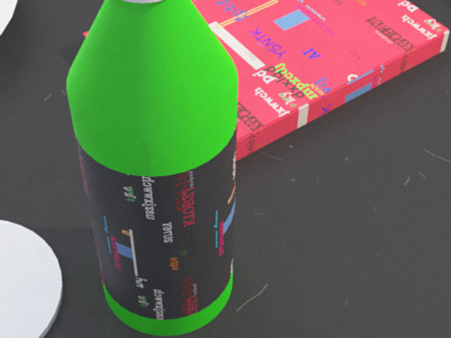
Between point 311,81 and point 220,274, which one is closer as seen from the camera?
point 220,274

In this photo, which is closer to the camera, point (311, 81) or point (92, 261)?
point (92, 261)

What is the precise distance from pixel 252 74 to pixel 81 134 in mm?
204

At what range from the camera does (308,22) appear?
1.724 ft

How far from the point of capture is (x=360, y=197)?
0.449 metres

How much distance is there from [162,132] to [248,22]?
0.255m

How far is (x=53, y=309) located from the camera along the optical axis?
1.293 ft

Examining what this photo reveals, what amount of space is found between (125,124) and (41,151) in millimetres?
198

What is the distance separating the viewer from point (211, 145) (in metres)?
0.302

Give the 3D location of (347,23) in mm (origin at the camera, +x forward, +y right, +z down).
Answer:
(525, 79, -95)

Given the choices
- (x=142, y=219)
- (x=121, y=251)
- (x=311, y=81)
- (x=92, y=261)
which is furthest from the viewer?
(x=311, y=81)

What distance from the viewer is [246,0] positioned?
541 mm

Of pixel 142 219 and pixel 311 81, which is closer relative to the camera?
pixel 142 219

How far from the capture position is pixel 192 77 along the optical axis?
11.20 inches

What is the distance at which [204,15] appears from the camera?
53.0 centimetres

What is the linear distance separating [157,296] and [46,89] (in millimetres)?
196

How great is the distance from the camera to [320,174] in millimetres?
460

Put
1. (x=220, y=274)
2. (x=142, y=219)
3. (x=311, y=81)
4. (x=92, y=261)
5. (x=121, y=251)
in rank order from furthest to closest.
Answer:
(x=311, y=81), (x=92, y=261), (x=220, y=274), (x=121, y=251), (x=142, y=219)

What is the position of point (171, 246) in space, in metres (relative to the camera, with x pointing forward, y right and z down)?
(0.336, -0.022, 0.032)

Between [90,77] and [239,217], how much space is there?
0.561 ft

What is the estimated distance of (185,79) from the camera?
283mm

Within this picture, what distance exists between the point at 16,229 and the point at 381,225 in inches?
7.68

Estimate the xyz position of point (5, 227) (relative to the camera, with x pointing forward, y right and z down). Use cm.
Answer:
(42.7, -11.7, 3.1)
